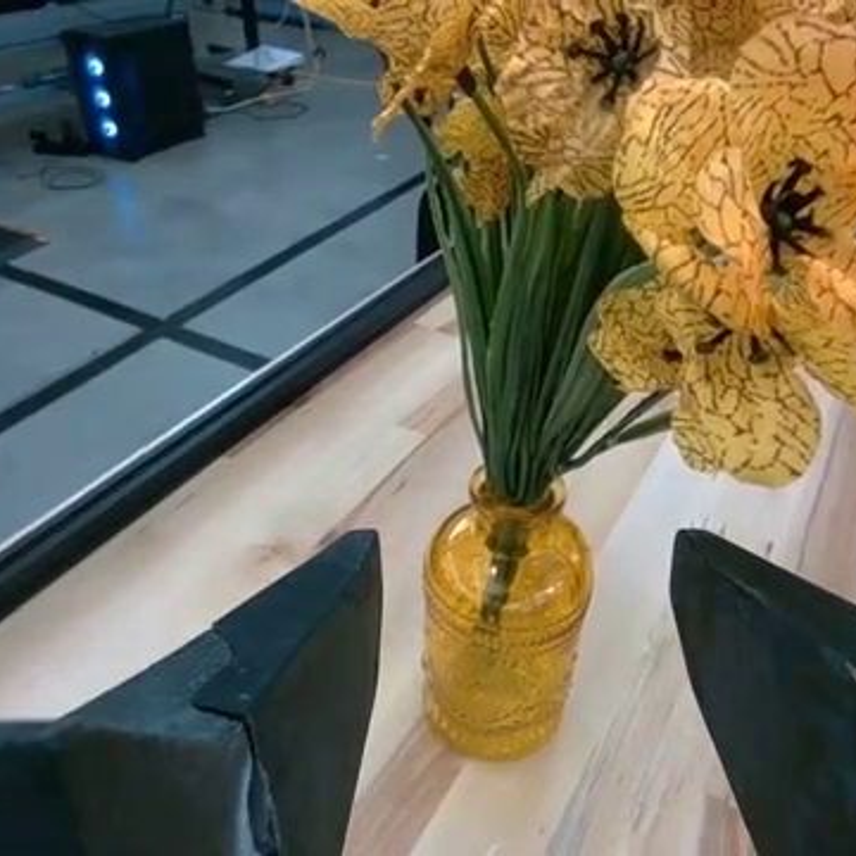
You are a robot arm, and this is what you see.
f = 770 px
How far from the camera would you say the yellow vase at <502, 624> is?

I'd say 26.8 cm.

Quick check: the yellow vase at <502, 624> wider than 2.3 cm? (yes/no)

Yes.

